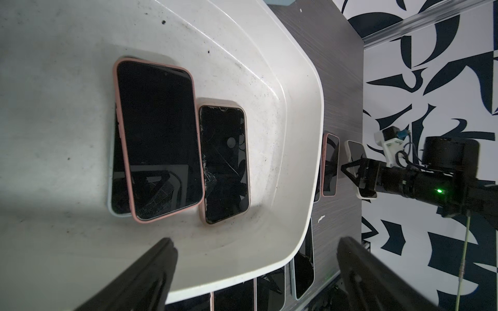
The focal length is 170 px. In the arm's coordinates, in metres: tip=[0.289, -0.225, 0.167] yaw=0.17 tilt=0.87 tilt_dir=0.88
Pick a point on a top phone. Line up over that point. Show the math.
Top phone: at (156, 112)
Going straight down, the gripper lands at: (175, 205)
Error right in the image ≈ -0.021 m
Error up in the image ≈ 0.092 m
Image right, in the arm's axes = (cos(yaw), sin(yaw)) = (cos(0.17), sin(0.17)) = (0.986, 0.169)
Image up, in the arm's axes = (-sin(yaw), cos(yaw)) = (-0.169, 0.986)
Move = error right · image right + error up · image up = -0.021 · (0.986, 0.169) + 0.092 · (-0.169, 0.986) = (-0.036, 0.087) m
Target = tip + move = (0.289, -0.225) + (-0.036, 0.087) = (0.253, -0.138) m
Length of the move = √((-0.036)² + 0.087²) = 0.094 m
Lined up before the move (within 0.02 m)? 0.094 ≥ 0.02, so no
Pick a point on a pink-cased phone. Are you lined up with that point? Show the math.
Pink-cased phone: at (120, 61)
Going straight down, the gripper lands at: (175, 205)
Error right in the image ≈ -0.051 m
Error up in the image ≈ 0.132 m
Image right, in the arm's axes = (cos(yaw), sin(yaw)) = (cos(0.17), sin(0.17)) = (0.986, 0.169)
Image up, in the arm's axes = (-sin(yaw), cos(yaw)) = (-0.169, 0.986)
Move = error right · image right + error up · image up = -0.051 · (0.986, 0.169) + 0.132 · (-0.169, 0.986) = (-0.073, 0.122) m
Target = tip + move = (0.289, -0.225) + (-0.073, 0.122) = (0.216, -0.103) m
Length of the move = √((-0.073)² + 0.122²) = 0.142 m
Lined up (within 0.02 m)? 0.142 ≥ 0.02, so no
